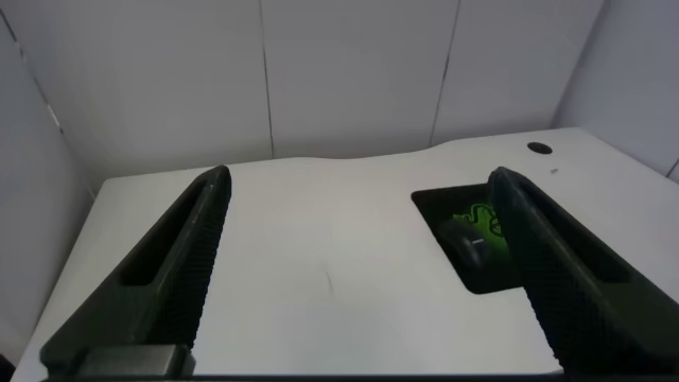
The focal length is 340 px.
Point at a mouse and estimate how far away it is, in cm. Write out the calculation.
Pixel: (458, 232)
Opposite edges: (448, 221), (485, 264)
Span in the image = √((485 − 448)² + (264 − 221)²) = 57 px
True span ≈ 9.6 cm
Distance = focal length × true span / span in the image = 340 × 9.6 / 57 = 57.3 cm
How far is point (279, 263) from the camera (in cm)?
53.6
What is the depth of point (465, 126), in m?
0.90
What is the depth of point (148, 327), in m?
0.07
